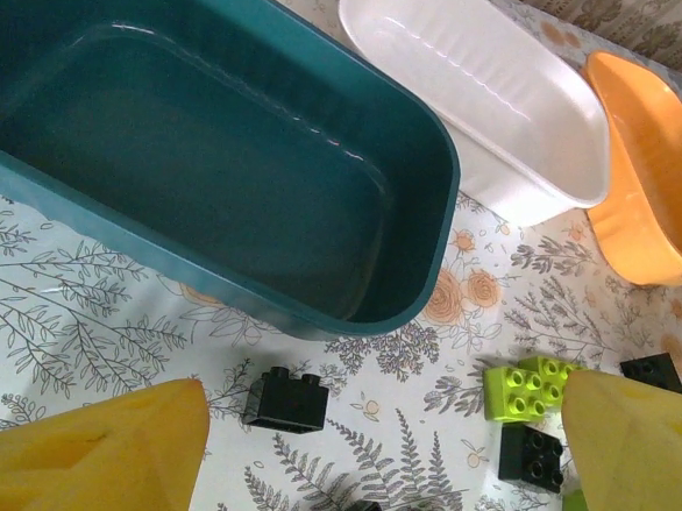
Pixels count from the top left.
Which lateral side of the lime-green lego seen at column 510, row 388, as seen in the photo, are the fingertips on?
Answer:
Left
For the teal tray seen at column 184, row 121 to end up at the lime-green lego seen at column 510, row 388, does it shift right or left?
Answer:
Right
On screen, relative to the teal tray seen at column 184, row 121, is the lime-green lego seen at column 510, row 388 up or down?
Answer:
Down
